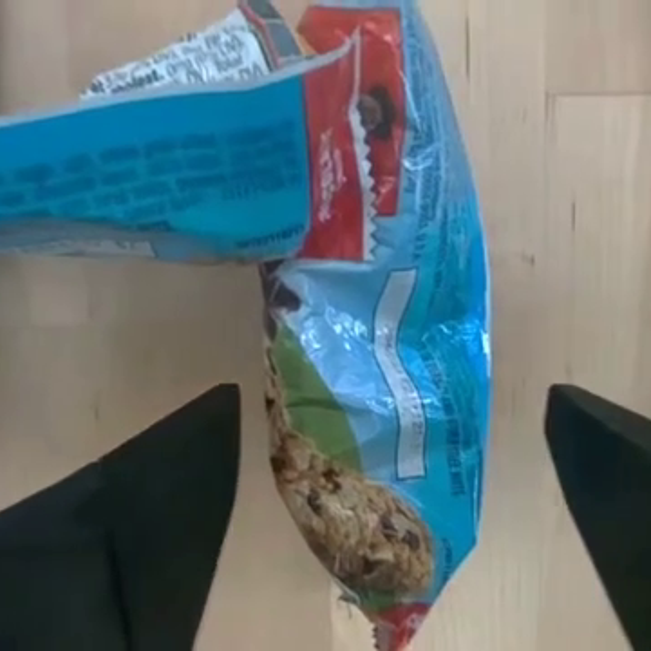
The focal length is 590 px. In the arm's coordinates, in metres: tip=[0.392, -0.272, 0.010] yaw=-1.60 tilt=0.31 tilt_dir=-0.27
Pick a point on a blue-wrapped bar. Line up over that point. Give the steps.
Blue-wrapped bar: at (378, 362)
Going straight down, the gripper lands at: (391, 421)
Gap right in the picture ≈ -0.004 m
Gap up in the picture ≈ 0.013 m
Picture right, in the arm's axes = (cos(yaw), sin(yaw)) = (cos(-1.60), sin(-1.60)) = (-0.029, -1.000)
Picture up, in the arm's axes = (-sin(yaw), cos(yaw)) = (1.000, -0.029)
Move = gap right × picture right + gap up × picture up = -0.004 × (-0.029, -1.000) + 0.013 × (1.000, -0.029) = (0.013, 0.004) m
Goal = tip + move = (0.392, -0.272) + (0.013, 0.004) = (0.405, -0.268) m
Distance to move = √(0.013² + 0.004²) = 0.014 m
Lined up already (within 0.02 m)? 0.014 < 0.02, so yes
